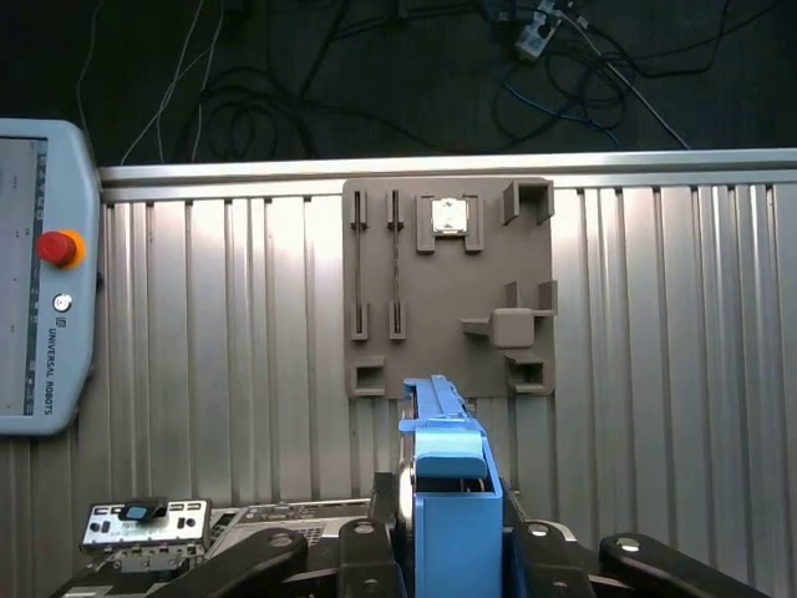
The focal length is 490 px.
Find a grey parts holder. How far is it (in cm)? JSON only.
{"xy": [450, 289], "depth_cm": 48.4}
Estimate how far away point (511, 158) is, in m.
0.494
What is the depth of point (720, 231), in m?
0.496
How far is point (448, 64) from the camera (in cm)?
130.3
